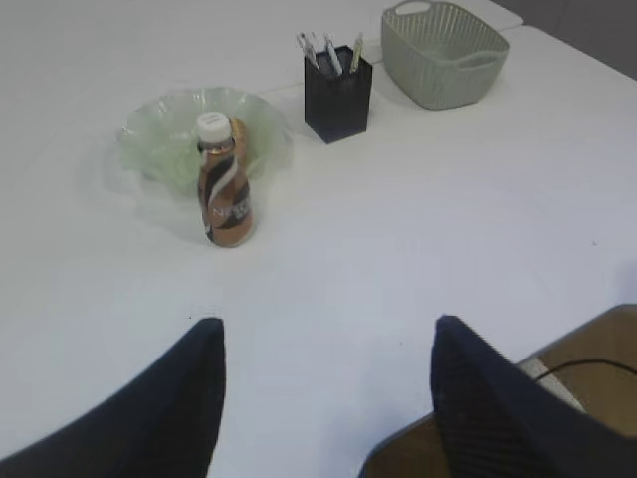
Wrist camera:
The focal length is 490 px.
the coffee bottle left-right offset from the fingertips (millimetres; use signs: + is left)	104
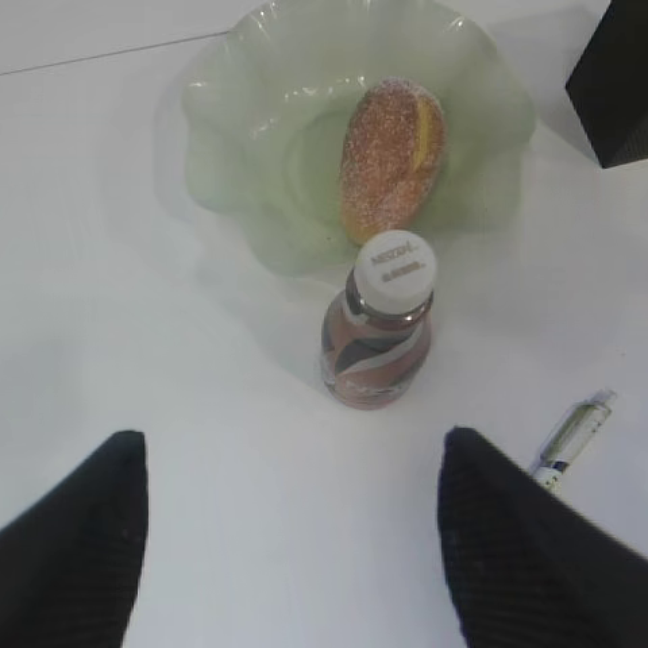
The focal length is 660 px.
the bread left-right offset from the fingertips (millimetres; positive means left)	-64
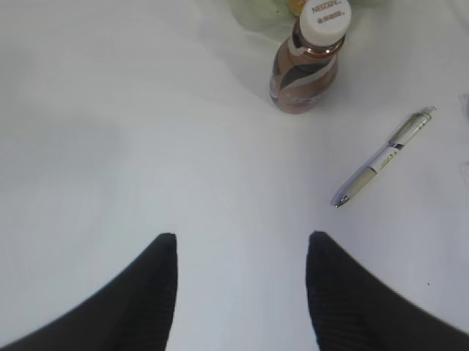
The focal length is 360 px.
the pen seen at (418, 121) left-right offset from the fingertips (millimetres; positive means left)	-187
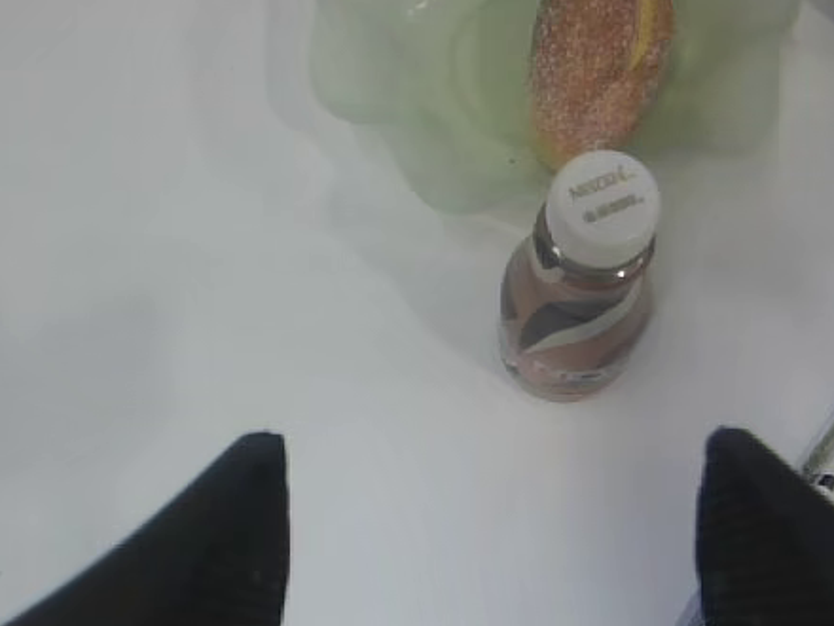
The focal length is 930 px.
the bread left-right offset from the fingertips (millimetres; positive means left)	-49
